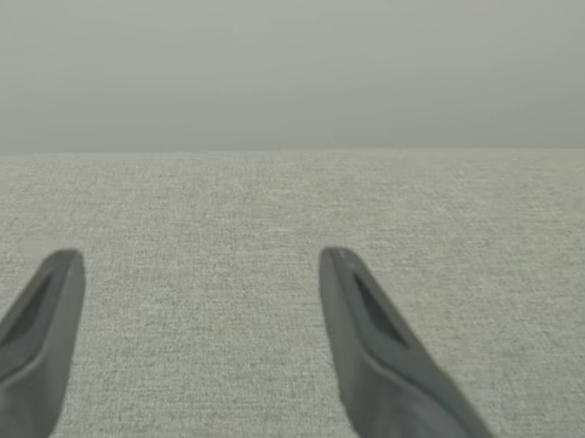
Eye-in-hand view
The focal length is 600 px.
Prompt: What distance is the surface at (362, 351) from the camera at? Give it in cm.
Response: 8.4 cm

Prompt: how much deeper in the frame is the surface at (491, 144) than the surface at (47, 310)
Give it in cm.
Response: 62.8 cm

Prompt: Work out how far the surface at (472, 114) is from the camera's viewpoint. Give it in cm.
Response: 69.1 cm

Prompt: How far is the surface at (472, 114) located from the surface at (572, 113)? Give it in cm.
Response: 10.4 cm

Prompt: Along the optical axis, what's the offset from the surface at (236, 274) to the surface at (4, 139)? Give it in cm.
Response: 36.9 cm

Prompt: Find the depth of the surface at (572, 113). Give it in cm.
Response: 69.9 cm

